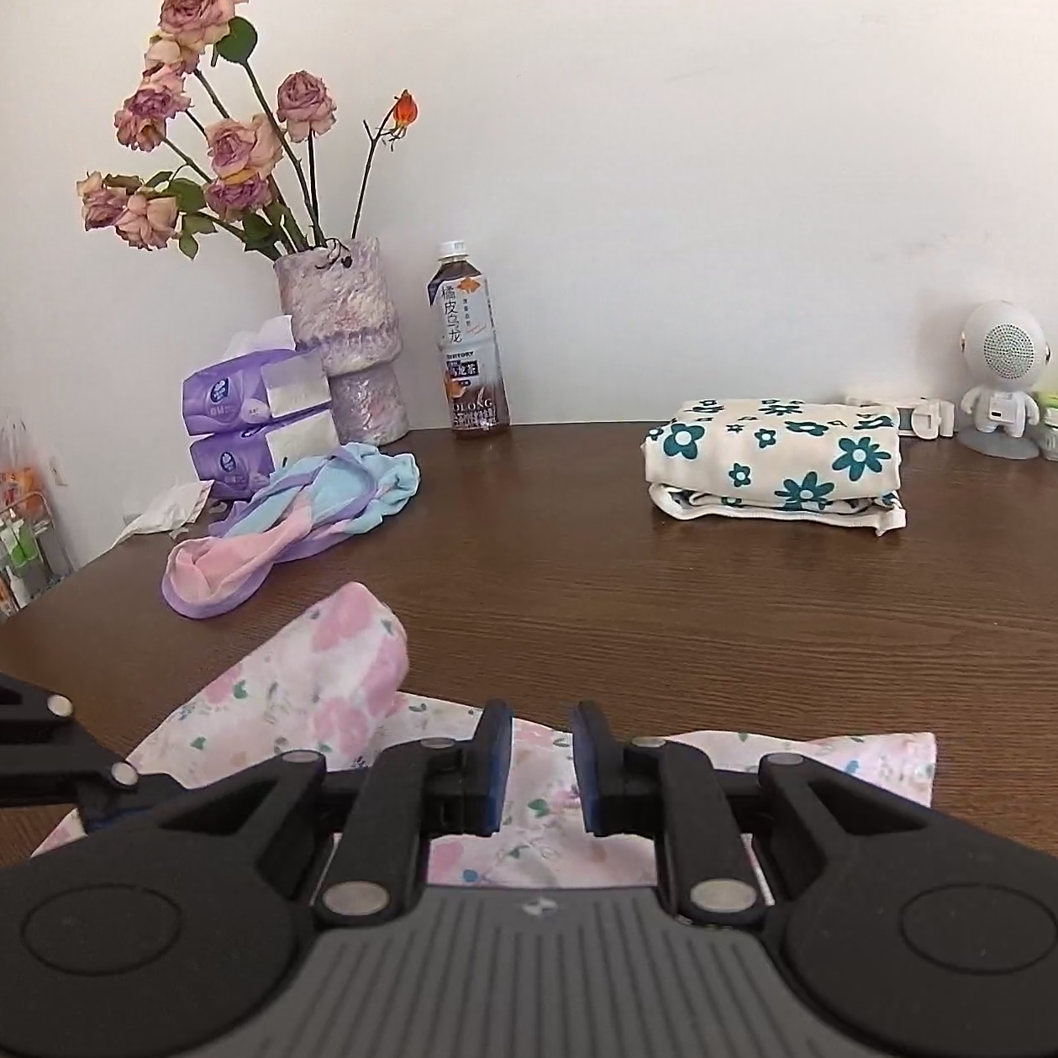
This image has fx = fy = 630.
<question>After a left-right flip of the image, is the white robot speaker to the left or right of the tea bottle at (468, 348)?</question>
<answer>Left</answer>
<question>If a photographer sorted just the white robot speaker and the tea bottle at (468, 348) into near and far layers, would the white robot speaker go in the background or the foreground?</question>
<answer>The foreground</answer>
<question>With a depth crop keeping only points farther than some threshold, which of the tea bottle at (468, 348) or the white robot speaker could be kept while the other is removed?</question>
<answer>The tea bottle</answer>
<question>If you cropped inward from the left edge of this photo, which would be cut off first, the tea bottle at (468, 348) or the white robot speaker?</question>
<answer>The tea bottle</answer>
